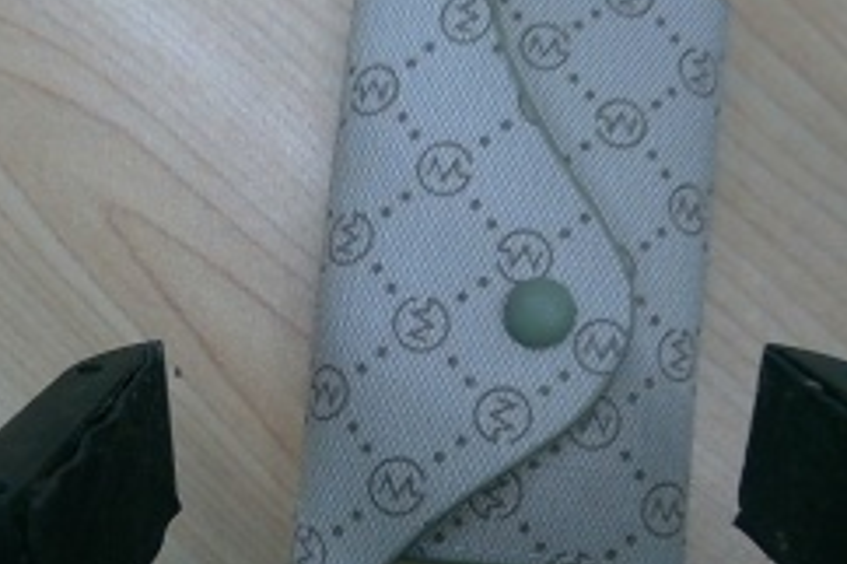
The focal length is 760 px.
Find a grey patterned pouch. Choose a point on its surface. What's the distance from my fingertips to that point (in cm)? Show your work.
Where the fingertips would meet: pixel (451, 380), depth ≈ 11.2 cm
Grey patterned pouch: pixel (502, 387), depth ≈ 11.4 cm
Ahead = object depth − fingertip depth = 11.4 − 11.2 = 0.2 cm
Right of the fingertips ≈ 0.8 cm
Down from the fingertips ≈ 0.1 cm
Straight-line distance = √(ahead² + right² + down²) = √(0.2² + 0.8² + 0.1²) = 0.8 cm
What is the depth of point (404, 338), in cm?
11.5
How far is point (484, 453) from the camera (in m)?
0.112
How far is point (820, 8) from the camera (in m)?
0.147
